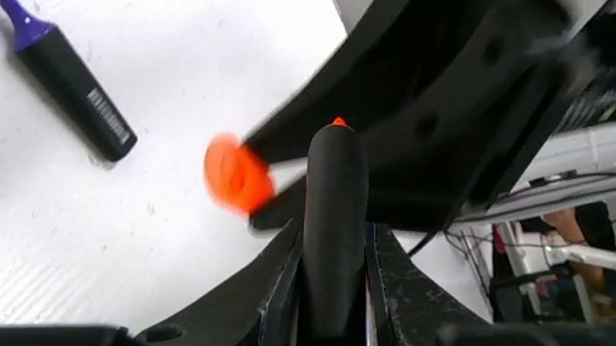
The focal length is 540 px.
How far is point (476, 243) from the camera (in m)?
1.115
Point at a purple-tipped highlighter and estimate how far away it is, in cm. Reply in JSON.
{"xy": [43, 48], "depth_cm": 25.8}
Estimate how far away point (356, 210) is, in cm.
12.5
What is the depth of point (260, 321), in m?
0.079
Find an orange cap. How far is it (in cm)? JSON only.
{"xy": [235, 172], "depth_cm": 19.7}
